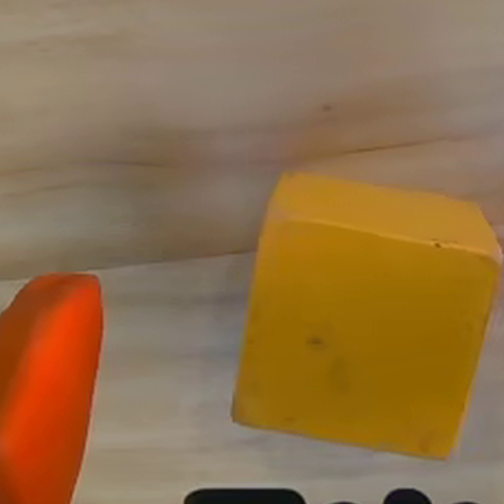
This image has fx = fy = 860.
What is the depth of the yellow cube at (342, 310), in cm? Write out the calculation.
Real size ≈ 4.0 cm
Endpoints: (251, 294), (484, 335)
Size in pixels = √((484 − 251)² + (335 − 294)²) = 237 px
Distance = focal length × real size ÷ size in pixels = 860 × 4.0 ÷ 237 = 14.5 cm
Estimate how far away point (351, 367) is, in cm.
14.6
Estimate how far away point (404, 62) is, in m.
0.170
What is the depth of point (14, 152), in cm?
17.9
